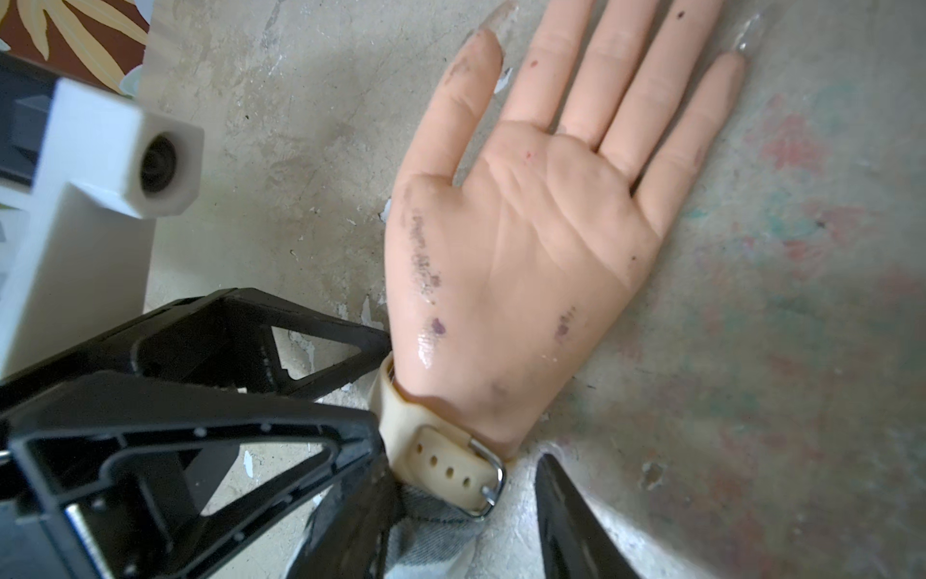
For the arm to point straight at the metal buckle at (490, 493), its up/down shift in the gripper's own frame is 0.9 cm down.
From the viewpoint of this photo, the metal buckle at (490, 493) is 10.0 cm away.
